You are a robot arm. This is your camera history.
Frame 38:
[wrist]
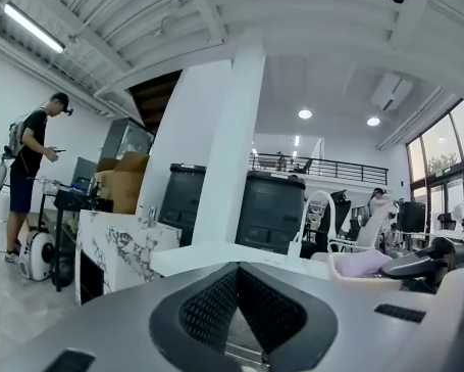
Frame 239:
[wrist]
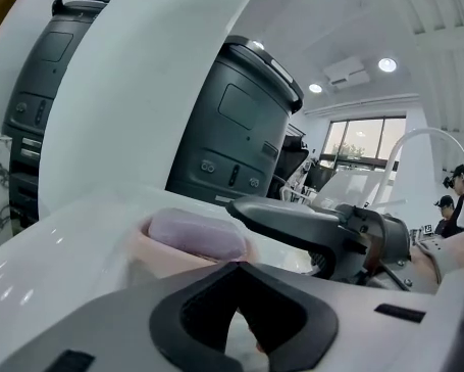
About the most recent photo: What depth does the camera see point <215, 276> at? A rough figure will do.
about 0.08 m
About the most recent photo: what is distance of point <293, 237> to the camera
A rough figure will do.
about 0.10 m
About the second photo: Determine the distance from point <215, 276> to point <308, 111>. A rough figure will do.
about 7.58 m
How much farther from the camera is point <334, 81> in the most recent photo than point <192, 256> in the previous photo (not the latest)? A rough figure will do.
3.77 m
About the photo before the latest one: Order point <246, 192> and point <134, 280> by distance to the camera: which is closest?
point <134, 280>
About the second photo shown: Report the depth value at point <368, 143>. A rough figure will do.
about 4.28 m
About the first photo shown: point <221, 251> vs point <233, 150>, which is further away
point <233, 150>
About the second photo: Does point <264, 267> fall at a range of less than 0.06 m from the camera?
no
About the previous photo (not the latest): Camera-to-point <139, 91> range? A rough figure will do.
about 2.46 m
